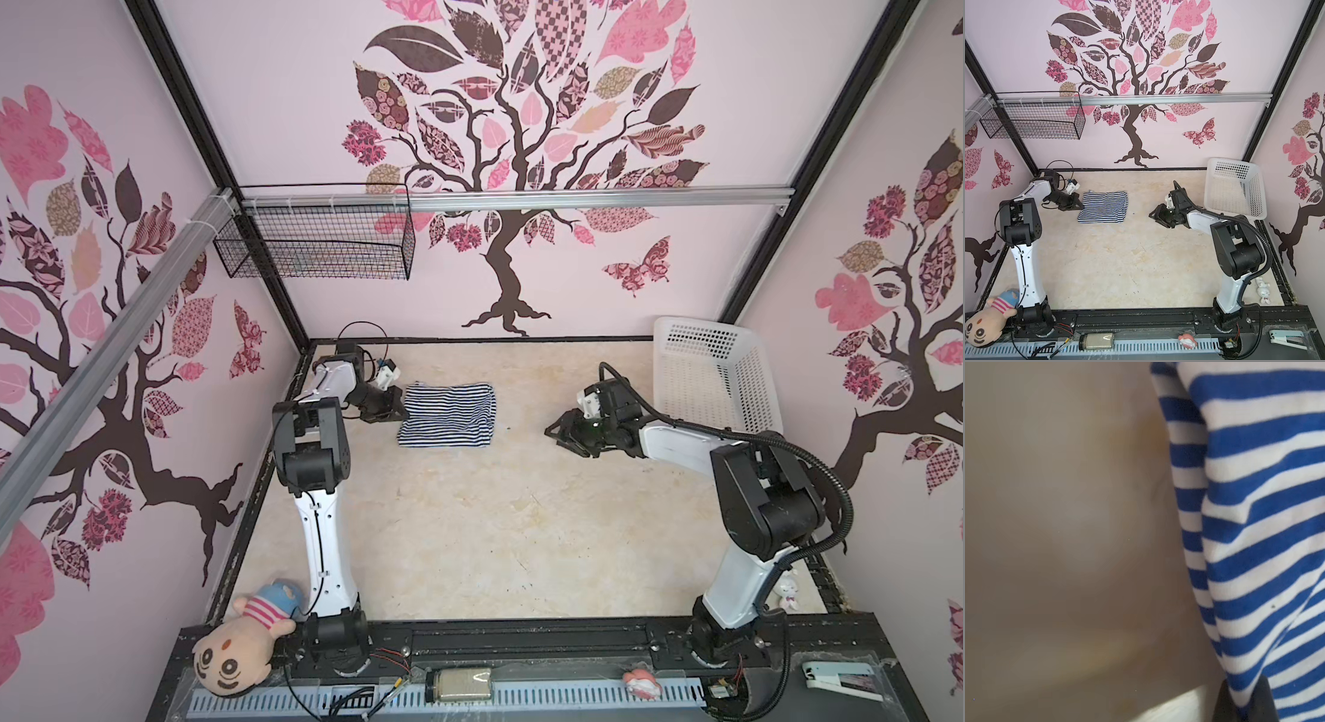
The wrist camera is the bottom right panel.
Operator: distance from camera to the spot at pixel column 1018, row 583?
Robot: approximately 85 mm
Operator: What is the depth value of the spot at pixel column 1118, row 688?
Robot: approximately 97 mm
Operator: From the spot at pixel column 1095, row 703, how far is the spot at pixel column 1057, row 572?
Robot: approximately 38 mm
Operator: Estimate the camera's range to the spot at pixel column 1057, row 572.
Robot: approximately 87 mm
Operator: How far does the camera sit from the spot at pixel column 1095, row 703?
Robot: approximately 96 mm
